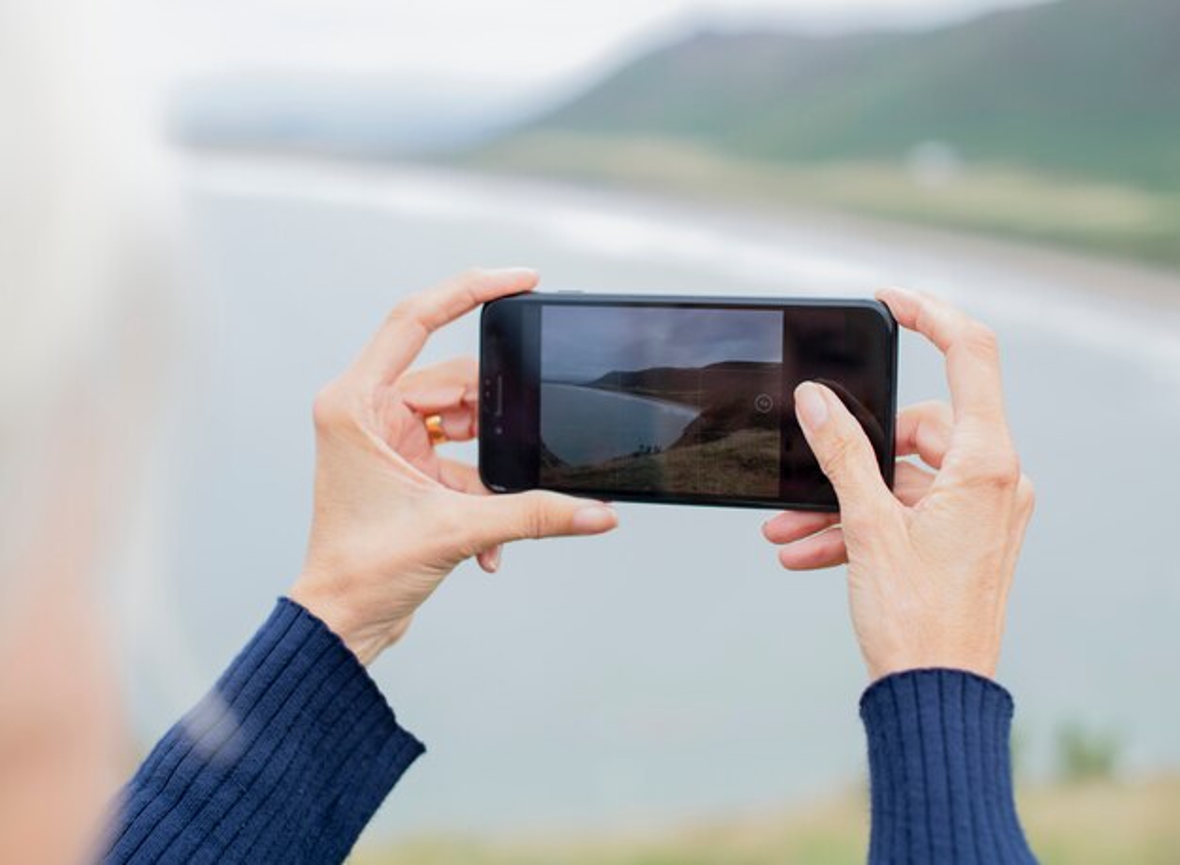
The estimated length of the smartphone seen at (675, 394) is 0.137m.
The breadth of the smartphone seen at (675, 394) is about 0.069m.
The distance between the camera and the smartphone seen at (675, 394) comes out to 0.603m.
